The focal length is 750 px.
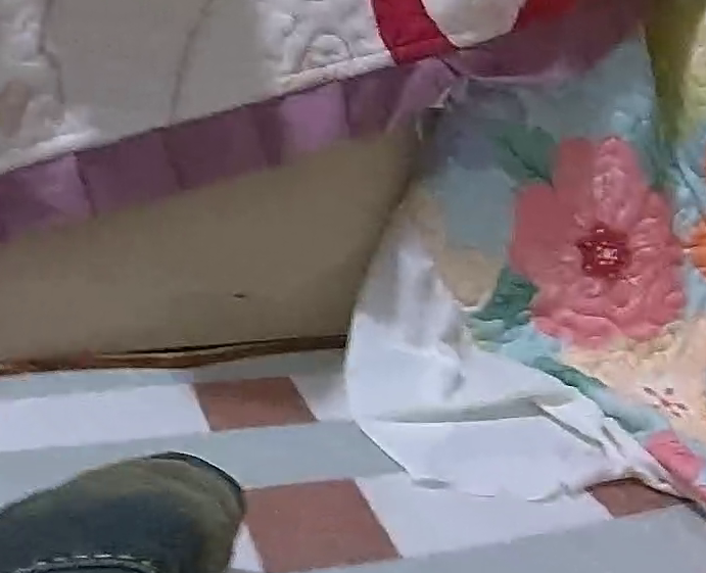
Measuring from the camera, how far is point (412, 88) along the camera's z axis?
497mm

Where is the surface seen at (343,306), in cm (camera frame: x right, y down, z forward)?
(-0.7, 1.6, 59.2)

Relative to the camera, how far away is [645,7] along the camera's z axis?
0.54 metres

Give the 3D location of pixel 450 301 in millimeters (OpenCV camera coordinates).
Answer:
(72, 10, 564)

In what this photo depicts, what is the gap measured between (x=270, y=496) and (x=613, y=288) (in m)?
0.32

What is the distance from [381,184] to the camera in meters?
0.57

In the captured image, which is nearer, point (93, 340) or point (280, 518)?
point (280, 518)

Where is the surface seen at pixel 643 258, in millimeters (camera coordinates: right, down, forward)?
(227, -28, 563)

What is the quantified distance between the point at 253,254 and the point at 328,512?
22.1 cm

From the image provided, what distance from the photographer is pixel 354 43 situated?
484 mm

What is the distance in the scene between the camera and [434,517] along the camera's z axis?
39.5cm

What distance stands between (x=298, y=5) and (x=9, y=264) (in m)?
0.26

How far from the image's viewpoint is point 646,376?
21.74 inches

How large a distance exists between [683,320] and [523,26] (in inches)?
9.80

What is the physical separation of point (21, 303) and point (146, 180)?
0.13 m

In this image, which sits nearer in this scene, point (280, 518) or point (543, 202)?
point (280, 518)

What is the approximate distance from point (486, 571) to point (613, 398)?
0.18 m

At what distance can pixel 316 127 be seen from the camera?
490 mm

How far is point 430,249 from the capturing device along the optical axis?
0.56 m

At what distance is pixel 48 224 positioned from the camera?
47.1 centimetres

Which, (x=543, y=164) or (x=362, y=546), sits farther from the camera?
(x=543, y=164)
